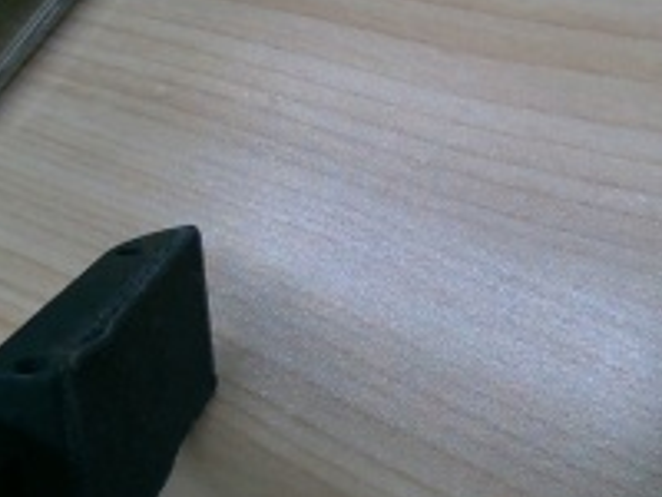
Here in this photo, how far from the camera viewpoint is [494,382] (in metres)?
0.104

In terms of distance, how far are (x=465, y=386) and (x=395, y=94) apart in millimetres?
54

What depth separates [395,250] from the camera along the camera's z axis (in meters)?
0.116

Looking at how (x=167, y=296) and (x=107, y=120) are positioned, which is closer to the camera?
(x=167, y=296)

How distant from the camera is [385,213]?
0.389 feet

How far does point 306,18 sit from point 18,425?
98 mm

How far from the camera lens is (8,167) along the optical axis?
13.1cm

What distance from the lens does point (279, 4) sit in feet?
0.463

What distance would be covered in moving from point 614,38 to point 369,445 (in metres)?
0.087

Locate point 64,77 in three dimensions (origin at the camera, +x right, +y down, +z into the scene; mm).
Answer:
(-48, -31, 139)

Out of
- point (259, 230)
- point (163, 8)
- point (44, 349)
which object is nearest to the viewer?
point (44, 349)

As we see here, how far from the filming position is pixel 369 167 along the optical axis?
0.123 metres

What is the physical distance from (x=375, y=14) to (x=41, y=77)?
6.3 cm

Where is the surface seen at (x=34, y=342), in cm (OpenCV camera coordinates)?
(-2.6, 0.8, 6.8)

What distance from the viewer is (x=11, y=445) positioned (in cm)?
6.5

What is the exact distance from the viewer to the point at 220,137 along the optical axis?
129 millimetres

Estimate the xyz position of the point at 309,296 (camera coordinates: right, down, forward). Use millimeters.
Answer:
(-3, 7, 114)

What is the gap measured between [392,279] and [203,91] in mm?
51

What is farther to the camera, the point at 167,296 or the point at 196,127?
the point at 196,127

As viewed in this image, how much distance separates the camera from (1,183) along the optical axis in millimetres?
130

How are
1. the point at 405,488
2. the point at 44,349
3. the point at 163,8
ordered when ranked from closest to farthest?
the point at 44,349 < the point at 405,488 < the point at 163,8
